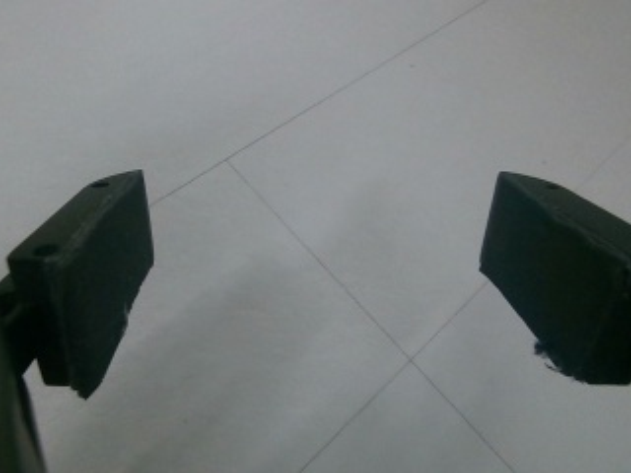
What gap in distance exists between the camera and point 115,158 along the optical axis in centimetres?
14.7

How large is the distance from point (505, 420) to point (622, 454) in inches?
1.38

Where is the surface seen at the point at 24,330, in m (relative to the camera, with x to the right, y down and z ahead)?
(-0.047, 0.015, 0.066)

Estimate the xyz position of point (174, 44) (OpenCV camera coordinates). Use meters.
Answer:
(-0.059, -0.081, 0.175)

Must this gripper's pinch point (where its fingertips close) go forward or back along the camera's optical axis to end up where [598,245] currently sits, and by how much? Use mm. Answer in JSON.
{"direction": "back", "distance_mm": 37}

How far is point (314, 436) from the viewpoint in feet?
0.39

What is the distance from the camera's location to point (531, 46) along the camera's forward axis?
206 mm

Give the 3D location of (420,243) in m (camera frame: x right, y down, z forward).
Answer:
(0.036, 0.002, 0.151)

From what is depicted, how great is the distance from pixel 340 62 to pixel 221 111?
57 mm

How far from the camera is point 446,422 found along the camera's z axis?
126 millimetres

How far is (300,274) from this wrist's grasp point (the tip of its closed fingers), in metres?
0.04

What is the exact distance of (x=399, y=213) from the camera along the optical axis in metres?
0.15

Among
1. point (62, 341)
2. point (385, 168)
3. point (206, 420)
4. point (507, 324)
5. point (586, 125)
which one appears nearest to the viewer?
point (62, 341)

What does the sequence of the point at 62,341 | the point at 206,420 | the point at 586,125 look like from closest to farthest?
the point at 62,341
the point at 206,420
the point at 586,125

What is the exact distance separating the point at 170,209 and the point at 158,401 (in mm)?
61

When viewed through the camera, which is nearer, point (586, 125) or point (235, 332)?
point (235, 332)

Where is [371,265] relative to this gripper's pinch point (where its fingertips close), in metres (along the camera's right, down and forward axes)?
(0.020, 0.014, 0.036)

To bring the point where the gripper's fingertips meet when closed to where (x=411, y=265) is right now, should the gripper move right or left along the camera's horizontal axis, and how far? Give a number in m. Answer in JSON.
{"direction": "right", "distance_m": 0.033}

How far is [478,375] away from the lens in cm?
13.3

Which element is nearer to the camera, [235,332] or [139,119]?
[235,332]

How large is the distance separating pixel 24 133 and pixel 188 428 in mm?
117

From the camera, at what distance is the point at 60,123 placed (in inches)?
5.91

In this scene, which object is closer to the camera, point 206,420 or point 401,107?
point 206,420

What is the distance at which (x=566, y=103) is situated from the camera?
0.19 metres

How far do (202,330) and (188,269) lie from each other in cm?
2.0

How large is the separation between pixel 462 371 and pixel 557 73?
0.15 m

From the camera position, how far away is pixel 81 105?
15.5 cm
